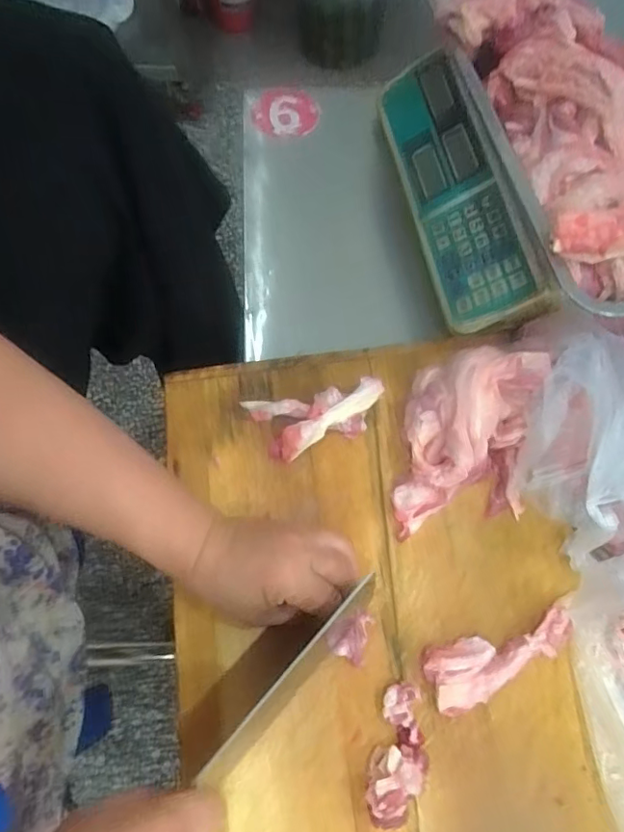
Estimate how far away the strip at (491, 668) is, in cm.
40.9
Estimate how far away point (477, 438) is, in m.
0.414
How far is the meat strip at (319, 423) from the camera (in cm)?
46.5
